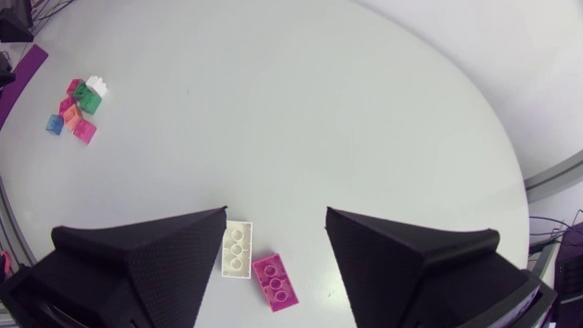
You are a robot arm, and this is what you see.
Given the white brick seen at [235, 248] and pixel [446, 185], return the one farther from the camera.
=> pixel [446, 185]
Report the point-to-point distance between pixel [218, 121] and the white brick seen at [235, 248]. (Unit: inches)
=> 6.6in
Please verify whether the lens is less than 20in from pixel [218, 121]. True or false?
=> true
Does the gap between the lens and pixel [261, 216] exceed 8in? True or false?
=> true
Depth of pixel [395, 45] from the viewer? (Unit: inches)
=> 16.8in
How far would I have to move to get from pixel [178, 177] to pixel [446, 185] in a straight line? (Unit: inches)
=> 16.2in
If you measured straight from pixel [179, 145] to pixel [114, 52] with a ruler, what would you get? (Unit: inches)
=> 11.3in
